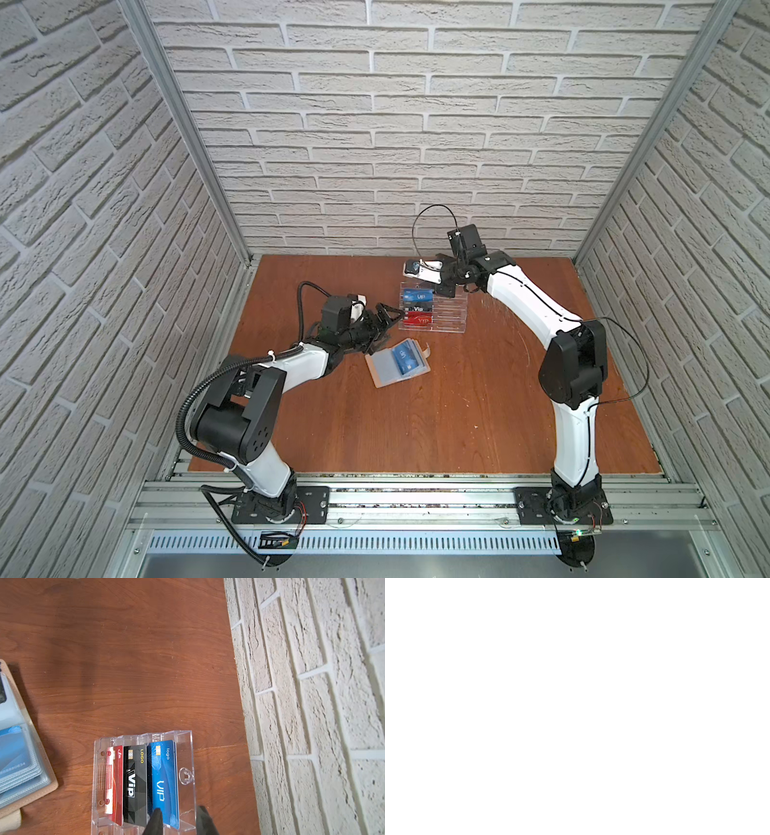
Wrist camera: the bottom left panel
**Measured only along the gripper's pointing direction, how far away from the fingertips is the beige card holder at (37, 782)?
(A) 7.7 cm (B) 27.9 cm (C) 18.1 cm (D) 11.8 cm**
(A) 7.7 cm

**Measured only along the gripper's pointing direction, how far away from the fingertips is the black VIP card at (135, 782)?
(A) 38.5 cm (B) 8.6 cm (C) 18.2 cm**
(B) 8.6 cm

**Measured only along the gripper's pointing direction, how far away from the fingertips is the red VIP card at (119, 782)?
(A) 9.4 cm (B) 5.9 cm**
(A) 9.4 cm

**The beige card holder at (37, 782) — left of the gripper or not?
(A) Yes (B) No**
(A) Yes

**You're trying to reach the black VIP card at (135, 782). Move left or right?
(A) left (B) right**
(A) left

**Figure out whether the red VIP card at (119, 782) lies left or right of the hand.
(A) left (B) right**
(A) left

